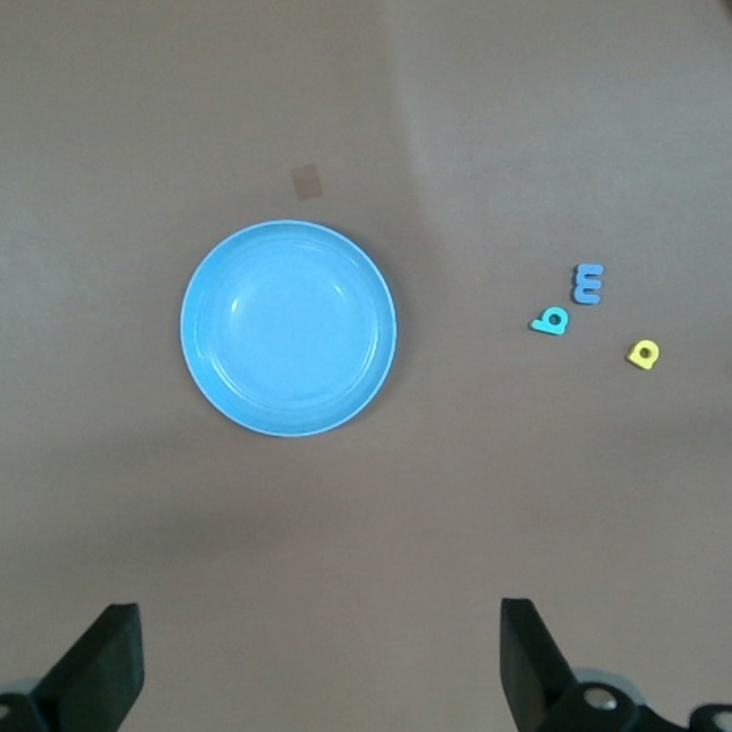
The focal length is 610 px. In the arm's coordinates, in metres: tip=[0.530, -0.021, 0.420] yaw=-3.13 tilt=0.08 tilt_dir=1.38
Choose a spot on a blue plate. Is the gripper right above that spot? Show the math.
Blue plate: pixel (289, 312)
Going straight down, the gripper lands at: (358, 376)
Gap right in the image ≈ -0.064 m
Gap up in the image ≈ 0.061 m
Image right, in the arm's axes = (cos(yaw), sin(yaw)) = (cos(-3.13), sin(-3.13)) = (-1.000, -0.012)
Image up, in the arm's axes = (-sin(yaw), cos(yaw)) = (0.012, -1.000)
Move = gap right × image right + gap up × image up = -0.064 × (-1.000, -0.012) + 0.061 × (0.012, -1.000) = (0.065, -0.060) m
Target = tip + move = (0.530, -0.021) + (0.065, -0.060) = (0.595, -0.081) m
Length of the move = √(0.065² + (-0.060)²) = 0.088 m
Lined up (within 0.02 m)? 0.088 ≥ 0.02, so no
